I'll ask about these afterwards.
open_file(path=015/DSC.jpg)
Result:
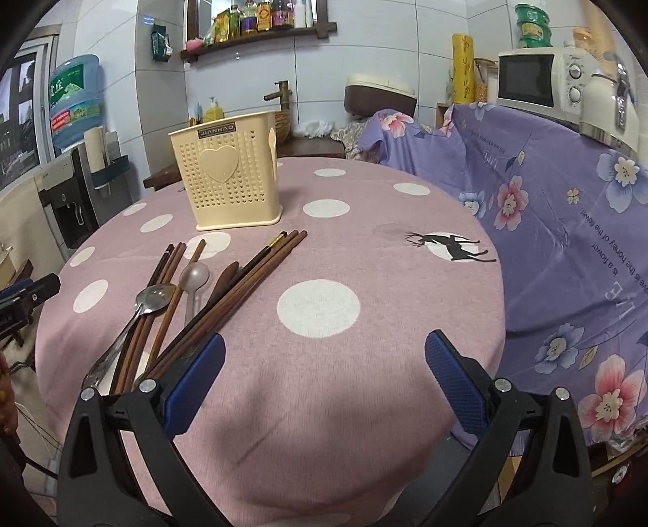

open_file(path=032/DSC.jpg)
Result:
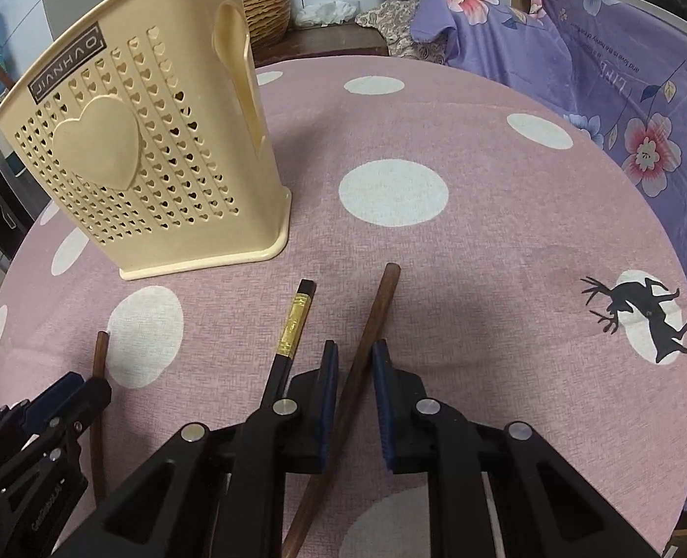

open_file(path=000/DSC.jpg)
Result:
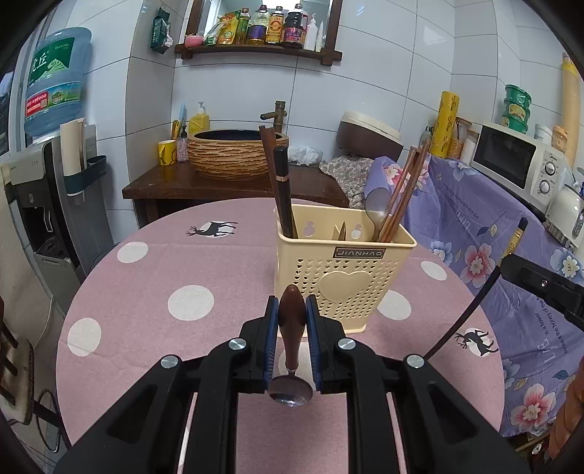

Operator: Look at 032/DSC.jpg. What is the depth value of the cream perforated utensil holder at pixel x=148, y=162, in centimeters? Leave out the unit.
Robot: 10.5
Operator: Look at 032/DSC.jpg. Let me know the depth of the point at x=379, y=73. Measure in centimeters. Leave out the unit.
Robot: 32.0
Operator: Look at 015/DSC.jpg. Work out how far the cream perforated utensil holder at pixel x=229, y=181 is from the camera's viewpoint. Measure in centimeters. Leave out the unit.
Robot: 30.0
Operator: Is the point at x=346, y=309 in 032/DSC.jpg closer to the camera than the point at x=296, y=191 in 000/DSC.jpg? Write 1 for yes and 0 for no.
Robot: 1
